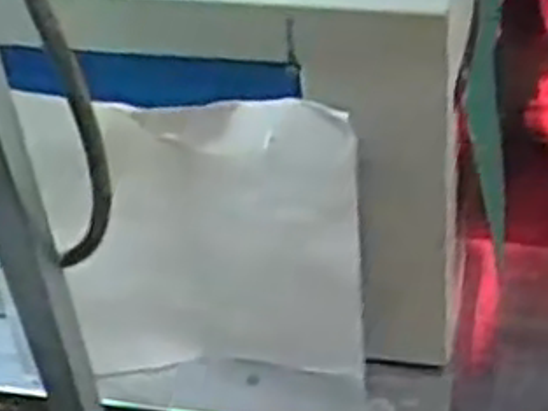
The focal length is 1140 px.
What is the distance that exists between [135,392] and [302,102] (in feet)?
0.986

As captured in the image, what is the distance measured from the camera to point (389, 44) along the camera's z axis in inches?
27.51

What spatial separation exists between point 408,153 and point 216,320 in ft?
0.681

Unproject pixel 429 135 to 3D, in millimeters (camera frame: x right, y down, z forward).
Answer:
(105, -47, 762)

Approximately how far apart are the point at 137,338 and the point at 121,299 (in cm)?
4.4

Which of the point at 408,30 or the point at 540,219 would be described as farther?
the point at 540,219

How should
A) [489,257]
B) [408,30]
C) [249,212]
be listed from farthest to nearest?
[489,257] > [249,212] > [408,30]

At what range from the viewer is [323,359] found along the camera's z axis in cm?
89.7

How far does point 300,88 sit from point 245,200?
0.106 m

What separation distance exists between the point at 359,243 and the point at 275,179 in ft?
0.287

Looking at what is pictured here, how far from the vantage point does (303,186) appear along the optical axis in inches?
30.76

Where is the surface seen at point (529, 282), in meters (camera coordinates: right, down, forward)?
(0.216, 0.065, 0.963)

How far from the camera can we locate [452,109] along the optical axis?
751mm

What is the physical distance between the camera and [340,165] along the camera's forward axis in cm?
76.9

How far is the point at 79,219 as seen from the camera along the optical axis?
0.767 metres

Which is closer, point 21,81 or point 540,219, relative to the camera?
point 21,81

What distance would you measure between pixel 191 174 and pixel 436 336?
23.9 centimetres

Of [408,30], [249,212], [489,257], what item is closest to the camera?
[408,30]

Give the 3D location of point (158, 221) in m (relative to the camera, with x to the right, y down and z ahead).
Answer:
(-0.082, 0.011, 0.814)

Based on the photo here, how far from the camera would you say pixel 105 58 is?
0.732 meters

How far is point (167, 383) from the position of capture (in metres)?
0.896

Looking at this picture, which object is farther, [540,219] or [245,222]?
[540,219]

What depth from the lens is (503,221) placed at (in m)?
1.003
